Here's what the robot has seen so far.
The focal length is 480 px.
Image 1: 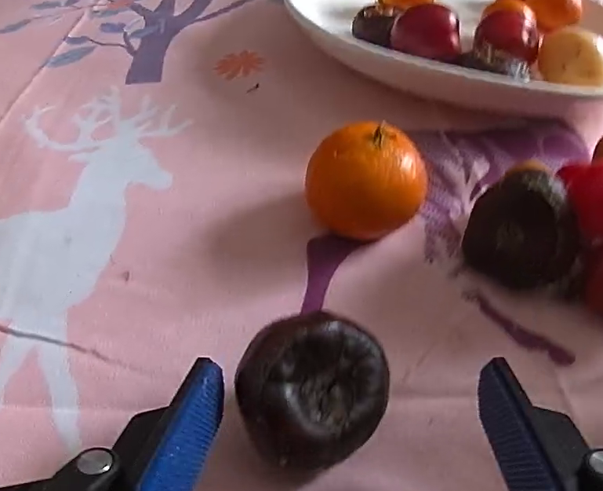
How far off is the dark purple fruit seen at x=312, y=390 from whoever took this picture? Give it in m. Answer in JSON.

{"answer_m": 0.113}

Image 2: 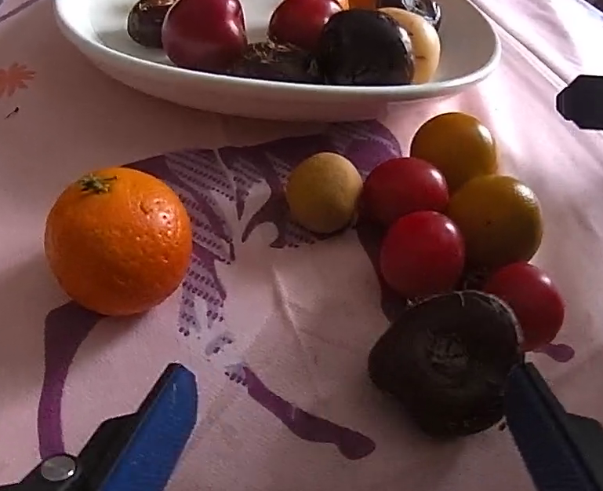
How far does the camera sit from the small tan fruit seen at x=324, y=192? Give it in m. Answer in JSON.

{"answer_m": 0.165}

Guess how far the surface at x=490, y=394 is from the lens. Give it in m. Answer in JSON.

{"answer_m": 0.120}

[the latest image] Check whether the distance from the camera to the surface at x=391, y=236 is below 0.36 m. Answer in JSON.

{"answer": true}

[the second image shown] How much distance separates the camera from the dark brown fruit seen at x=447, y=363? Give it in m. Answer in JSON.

{"answer_m": 0.123}

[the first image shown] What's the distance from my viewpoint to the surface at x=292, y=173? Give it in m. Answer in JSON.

{"answer_m": 0.213}

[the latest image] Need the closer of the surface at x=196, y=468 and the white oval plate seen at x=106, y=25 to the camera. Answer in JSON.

{"answer": "surface at x=196, y=468"}

